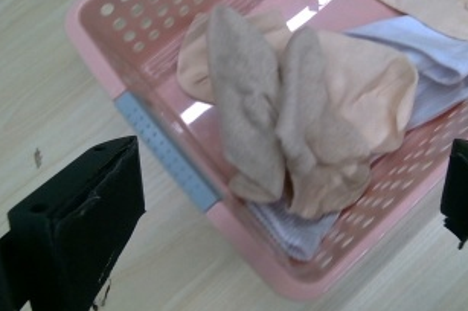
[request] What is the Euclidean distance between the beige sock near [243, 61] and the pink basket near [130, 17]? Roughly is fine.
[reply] Roughly 3 inches.
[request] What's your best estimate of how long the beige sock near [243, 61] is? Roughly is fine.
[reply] Roughly 5 inches.
